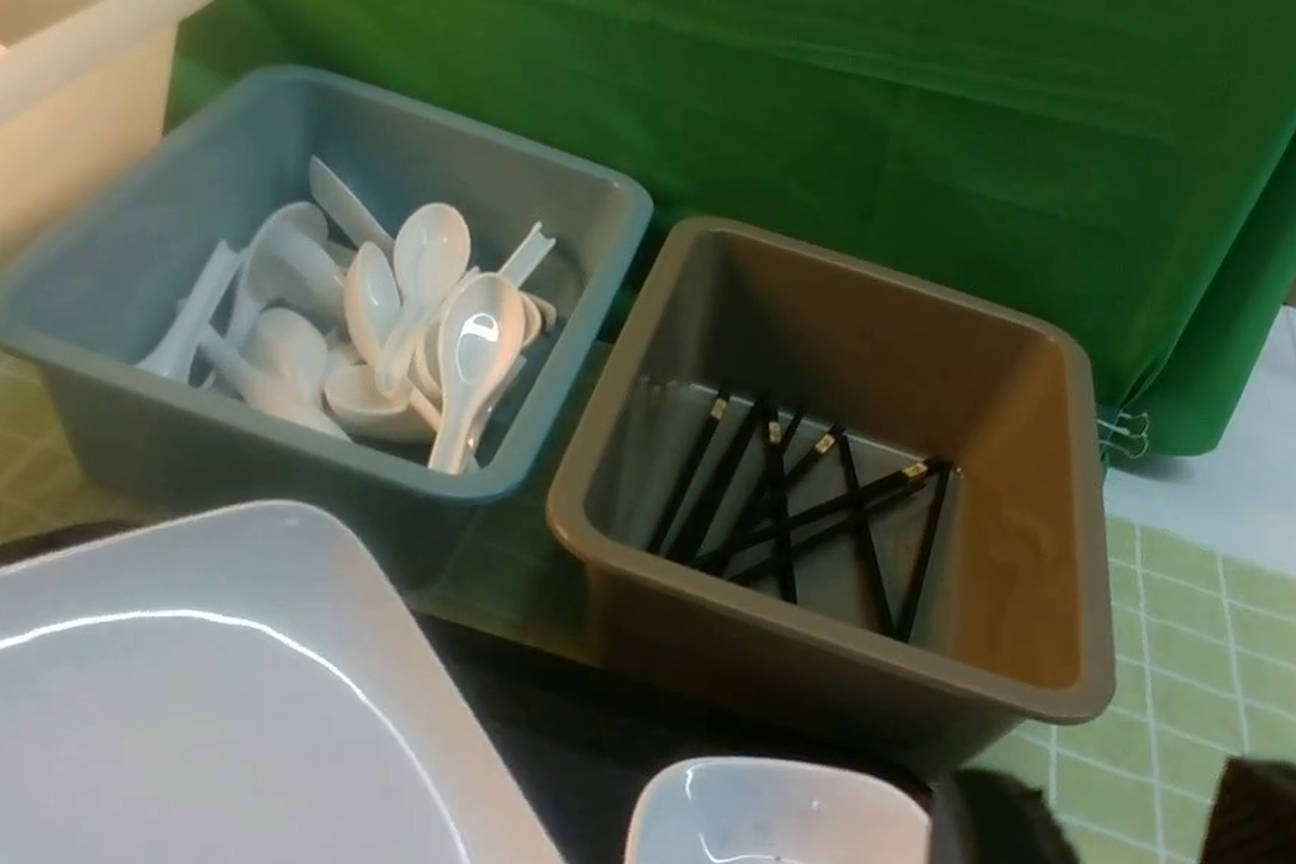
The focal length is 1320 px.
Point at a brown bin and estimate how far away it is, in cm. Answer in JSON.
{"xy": [946, 378], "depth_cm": 71.4}
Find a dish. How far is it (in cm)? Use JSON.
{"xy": [778, 848], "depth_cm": 50.0}
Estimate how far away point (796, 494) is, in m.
0.70
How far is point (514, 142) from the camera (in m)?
0.69
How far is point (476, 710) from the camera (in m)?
0.54
